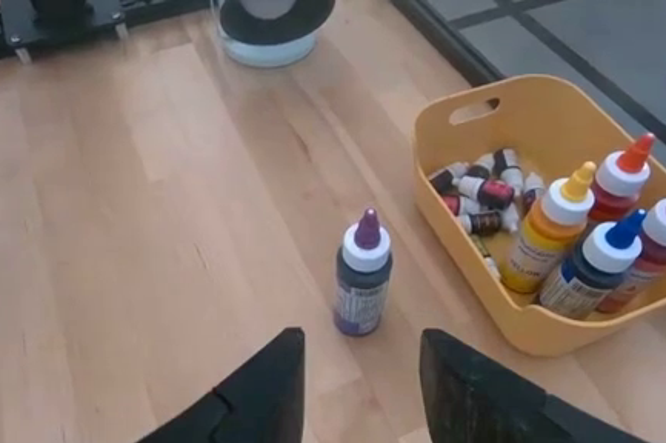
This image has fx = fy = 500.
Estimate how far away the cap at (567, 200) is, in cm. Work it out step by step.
Real size ≈ 3.9 cm
Edge pixels: (556, 222), (587, 162)
Size in pixels = √((587 - 556)² + (222 - 162)²) = 68 px
Depth = focal length × real size / size in pixels = 500 × 3.9 / 68 = 28.7 cm
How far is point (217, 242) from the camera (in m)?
0.410
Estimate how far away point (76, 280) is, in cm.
39.1
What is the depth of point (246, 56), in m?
0.522
